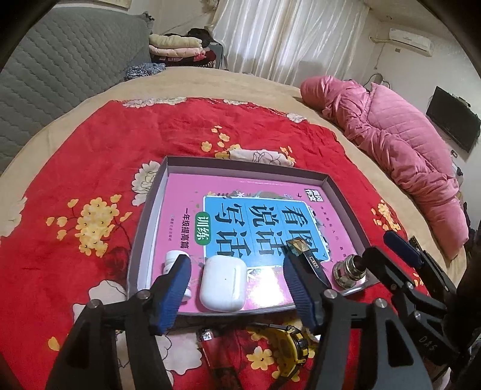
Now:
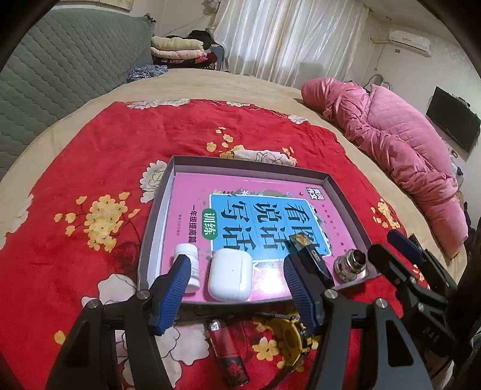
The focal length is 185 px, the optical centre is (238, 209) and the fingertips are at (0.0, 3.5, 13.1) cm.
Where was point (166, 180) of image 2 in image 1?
[158, 181]
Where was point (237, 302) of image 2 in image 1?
[230, 312]
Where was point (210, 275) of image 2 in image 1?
[202, 284]
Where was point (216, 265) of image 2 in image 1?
[208, 273]
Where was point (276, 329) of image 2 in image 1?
[271, 338]
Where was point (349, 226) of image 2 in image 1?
[349, 229]
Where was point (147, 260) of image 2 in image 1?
[137, 267]
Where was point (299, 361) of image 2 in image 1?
[295, 372]
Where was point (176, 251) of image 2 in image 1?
[167, 257]
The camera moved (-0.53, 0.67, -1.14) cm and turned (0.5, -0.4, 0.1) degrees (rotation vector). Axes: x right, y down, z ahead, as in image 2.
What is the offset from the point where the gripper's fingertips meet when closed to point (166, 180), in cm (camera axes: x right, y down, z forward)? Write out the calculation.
Same point in image 1: (158, 181)
Lens distortion: small
Without the rotation = (158, 181) rotated by (-0.5, 0.4, -0.1) degrees = (160, 183)
Disparity in x = 160 - 166 = -6 px, too small to triangulate
Depth ≈ 25.1 cm
Right of the camera ≈ -10.4 cm
Down from the camera ≈ -4.3 cm
From the fingertips = (right, down, depth) - fingertips = (-10.4, -4.3, 25.1) - (0.0, 3.5, 13.1) = (-10.4, -7.8, 12.0) cm
Between the fingers? no
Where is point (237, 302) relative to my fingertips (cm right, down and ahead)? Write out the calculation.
Same point in image 1: (230, 312)
Lens distortion: too large to triangulate
Depth ≈ 14.7 cm
Right of the camera ≈ -0.1 cm
Down from the camera ≈ 8.1 cm
From the fingertips = (right, down, depth) - fingertips = (-0.1, 8.1, 14.7) - (0.0, 3.5, 13.1) = (-0.1, 4.6, 1.6) cm
Between the fingers? no
